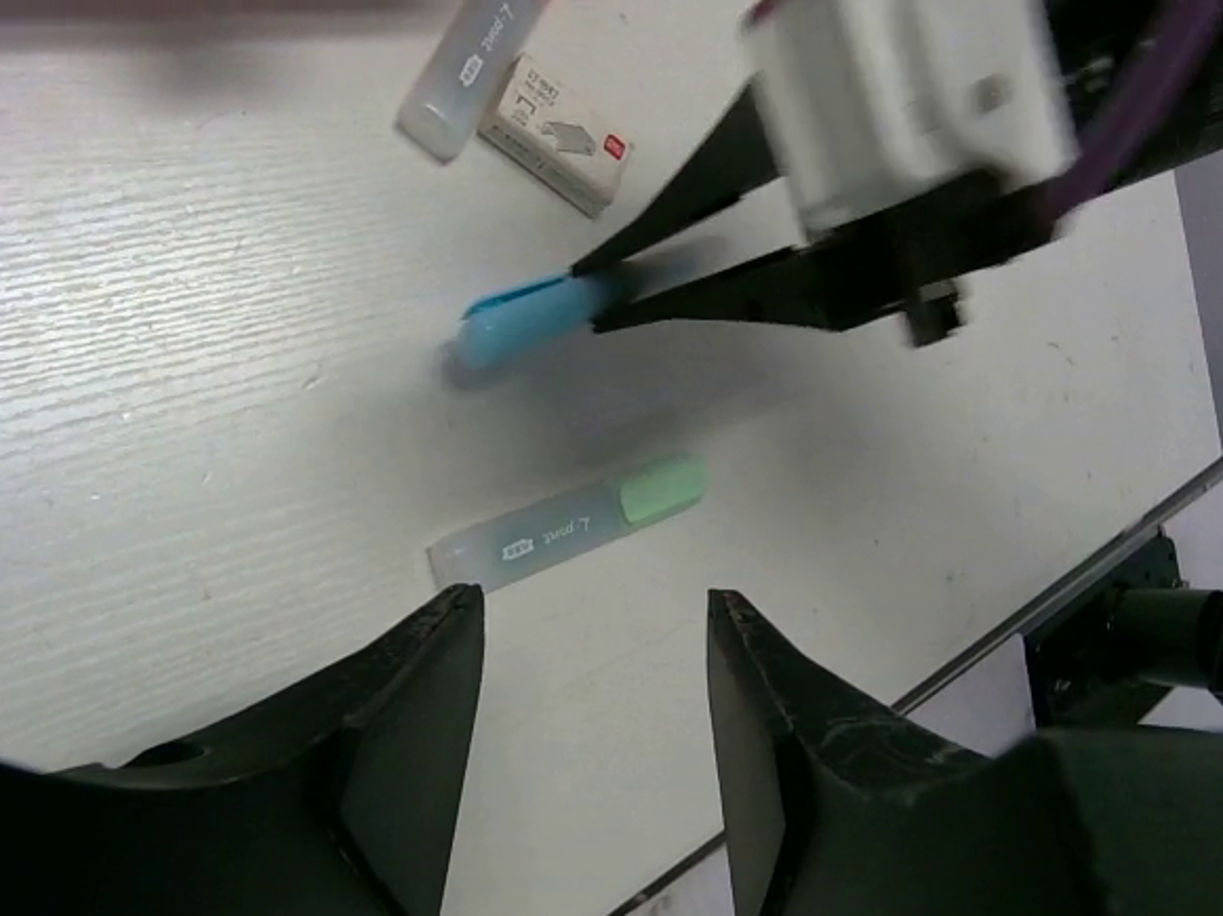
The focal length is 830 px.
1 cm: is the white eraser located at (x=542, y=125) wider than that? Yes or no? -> yes
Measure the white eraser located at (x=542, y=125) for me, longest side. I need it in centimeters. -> 5.2 cm
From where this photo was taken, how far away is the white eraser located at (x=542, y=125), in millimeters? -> 296 mm
